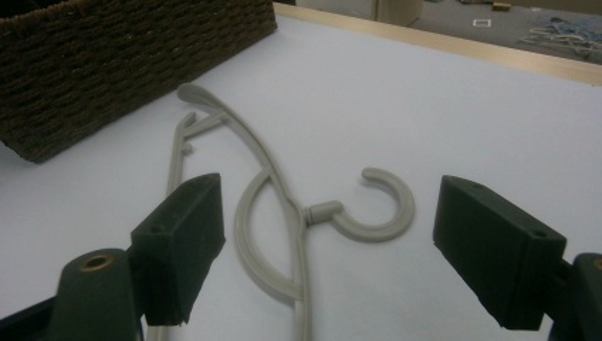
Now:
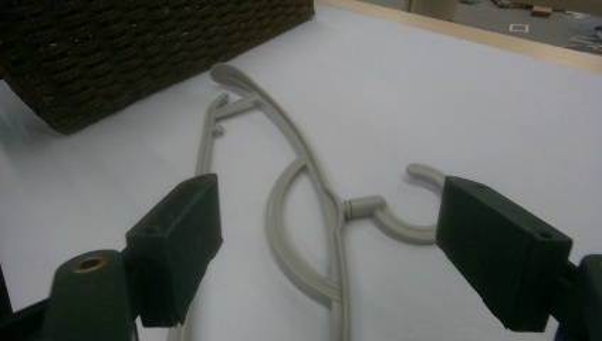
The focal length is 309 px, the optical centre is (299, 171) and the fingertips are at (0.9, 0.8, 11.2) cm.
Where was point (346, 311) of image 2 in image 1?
[307, 309]
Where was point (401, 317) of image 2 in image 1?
[358, 310]
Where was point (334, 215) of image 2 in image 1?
[296, 221]
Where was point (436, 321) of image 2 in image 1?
[390, 311]
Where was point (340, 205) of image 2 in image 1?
[301, 212]
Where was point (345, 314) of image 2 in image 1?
[307, 312]
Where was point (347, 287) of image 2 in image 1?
[308, 287]
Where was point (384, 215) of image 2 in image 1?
[341, 218]
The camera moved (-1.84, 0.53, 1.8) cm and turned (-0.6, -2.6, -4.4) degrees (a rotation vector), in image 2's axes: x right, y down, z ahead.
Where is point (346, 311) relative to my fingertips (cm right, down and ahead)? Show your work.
Same point in image 1: (307, 309)
Lens distortion: small
Without the rotation = (307, 309) rotated by (0.6, 2.6, 4.4) degrees = (311, 306)
Shift in x = 311 − 346 = -35 px
Pixels from centre = 311 − 299 = 12 px
Depth = (focal length × move right − pixels from centre × move ahead) / shift = (309 × (-1.84) − 12 × 1.8) / (-35) = (-568.56 − 21.6) / (-35) = -590.16 / (-35) = 16.9 cm
Right of the camera = (x − centre x) × depth / focal length = (346 − 299) × 16.9 / 309 = 2.6 cm
Down from the camera = (y − centre y) × depth / focal length = (311 − 171) × 16.9 / 309 = 7.7 cm
From the fingertips = (right, down, depth) − fingertips = (2.6, 7.7, 16.9) − (0.9, 0.8, 11.2) = (1.7, 6.9, 5.7) cm
Between the fingers? no
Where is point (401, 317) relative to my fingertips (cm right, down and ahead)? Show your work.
Same point in image 1: (358, 310)
Lens distortion: small
Without the rotation = (358, 310) rotated by (0.6, 2.6, 4.4) degrees = (362, 312)
Shift in x = 362 − 401 = -39 px
Pixels from centre = 362 − 299 = 63 px
Depth = (focal length × move right − pixels from centre × move ahead) / shift = (309 × (-1.84) − 63 × 1.8) / (-39) = (-568.56 − 113.4) / (-39) = -681.96 / (-39) = 17.5 cm
Right of the camera = (x − centre x) × depth / focal length = (401 − 299) × 17.5 / 309 = 5.8 cm
Down from the camera = (y − centre y) × depth / focal length = (317 − 171) × 17.5 / 309 = 8.3 cm
From the fingertips = (right, down, depth) − fingertips = (5.8, 8.3, 17.5) − (0.9, 0.8, 11.2) = (4.9, 7.5, 6.3) cm
Between the fingers? no
